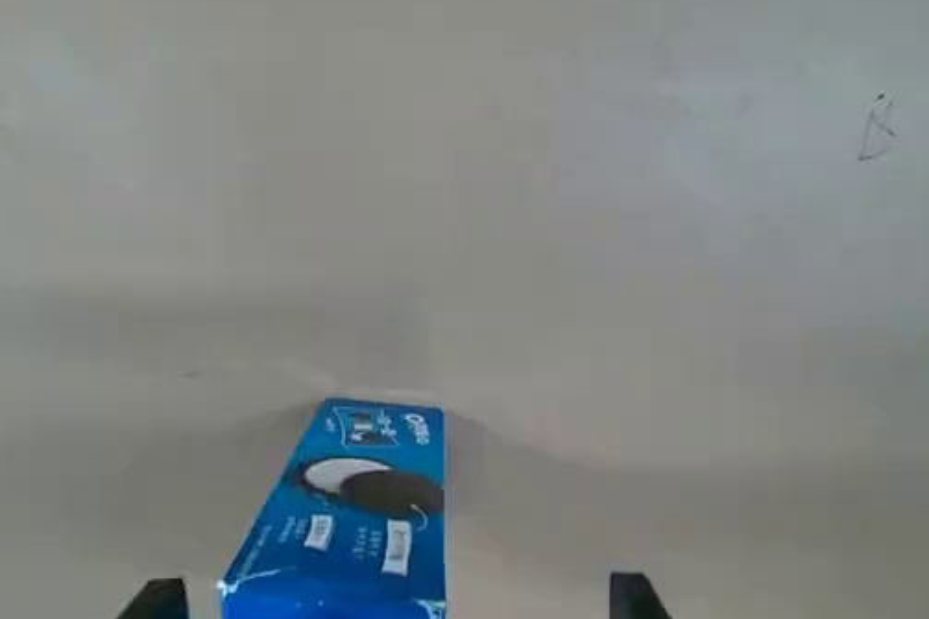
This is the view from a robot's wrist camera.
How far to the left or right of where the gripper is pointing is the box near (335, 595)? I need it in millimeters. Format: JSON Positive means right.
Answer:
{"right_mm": -21}
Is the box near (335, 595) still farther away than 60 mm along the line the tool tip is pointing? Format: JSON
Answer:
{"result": false}
